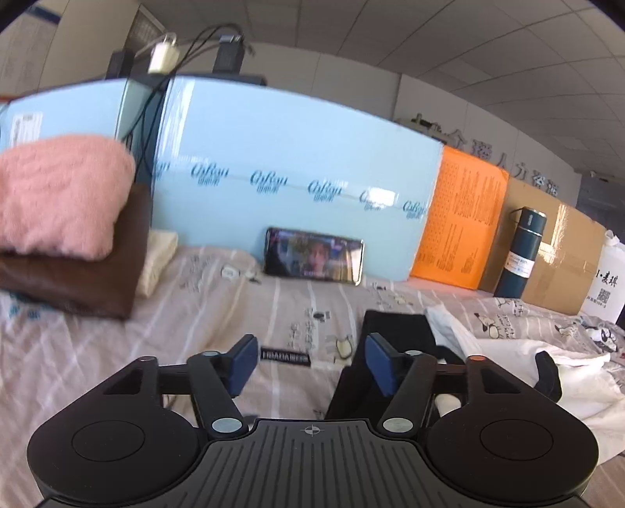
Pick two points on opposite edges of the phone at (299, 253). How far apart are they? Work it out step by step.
Real size ≈ 16.1 cm
Endpoints: (264, 250), (363, 261)
Size in the image = sqrt((363 - 264)^2 + (261 - 250)^2) = 100 px
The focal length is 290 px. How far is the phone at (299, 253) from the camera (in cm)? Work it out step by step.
Depth = focal length * real size / size in the image = 290 * 16.1 / 100 = 46.7 cm
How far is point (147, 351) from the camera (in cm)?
20.3
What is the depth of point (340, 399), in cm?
19.2
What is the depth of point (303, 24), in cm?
248.0
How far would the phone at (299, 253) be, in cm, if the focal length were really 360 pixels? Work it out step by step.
Depth = focal length * real size / size in the image = 360 * 16.1 / 100 = 58.0 cm
